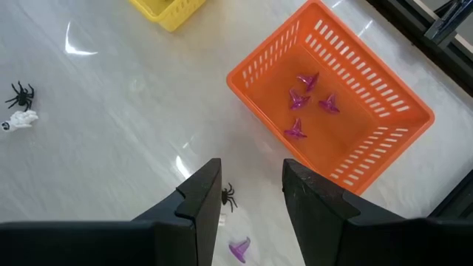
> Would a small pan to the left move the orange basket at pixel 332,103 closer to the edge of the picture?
Yes.
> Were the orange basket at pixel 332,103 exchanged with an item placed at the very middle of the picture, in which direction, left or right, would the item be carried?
Right.
